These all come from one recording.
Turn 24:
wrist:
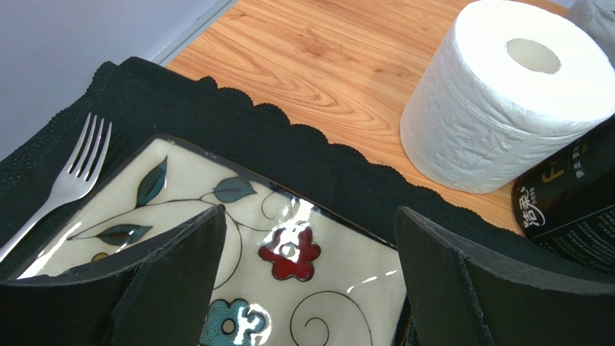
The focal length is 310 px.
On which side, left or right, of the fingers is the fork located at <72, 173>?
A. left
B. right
A.
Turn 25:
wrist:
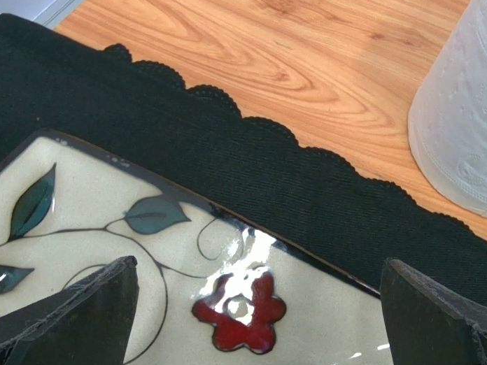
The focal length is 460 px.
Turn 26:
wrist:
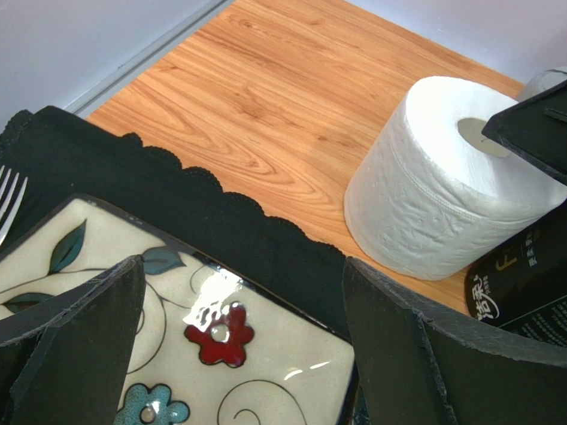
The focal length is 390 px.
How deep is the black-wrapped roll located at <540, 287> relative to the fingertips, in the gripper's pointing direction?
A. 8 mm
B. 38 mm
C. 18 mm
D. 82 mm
B.
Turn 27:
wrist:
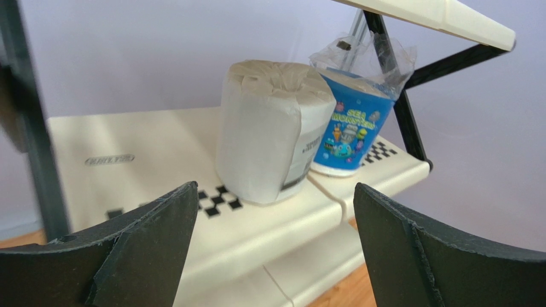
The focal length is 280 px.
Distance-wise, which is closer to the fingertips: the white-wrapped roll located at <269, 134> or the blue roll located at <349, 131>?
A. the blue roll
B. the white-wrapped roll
B.
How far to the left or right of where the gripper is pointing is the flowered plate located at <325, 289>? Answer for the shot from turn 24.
Right by 9 mm.
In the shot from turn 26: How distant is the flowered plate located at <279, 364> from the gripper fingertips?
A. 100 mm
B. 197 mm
A.
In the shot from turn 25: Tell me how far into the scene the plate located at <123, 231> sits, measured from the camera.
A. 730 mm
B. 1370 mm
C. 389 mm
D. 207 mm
D.
